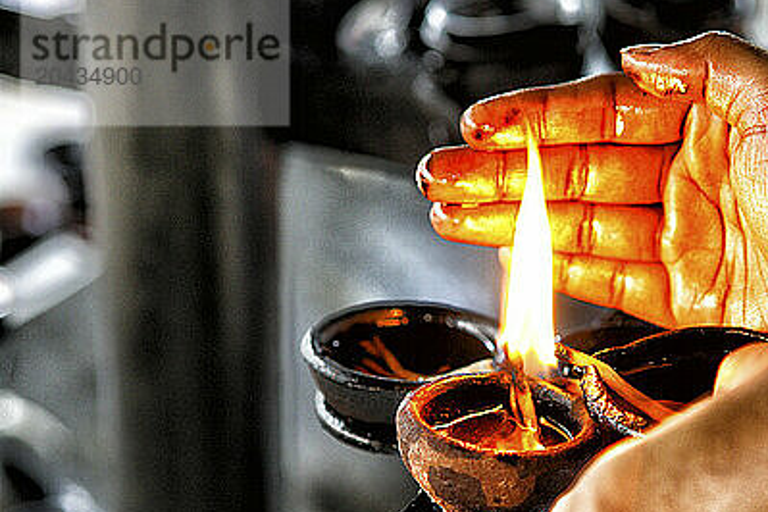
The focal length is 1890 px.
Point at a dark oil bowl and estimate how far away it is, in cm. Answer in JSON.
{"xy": [487, 466], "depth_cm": 64.0}
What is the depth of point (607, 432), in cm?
65.6
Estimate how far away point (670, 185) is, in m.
0.872
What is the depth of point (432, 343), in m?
0.781
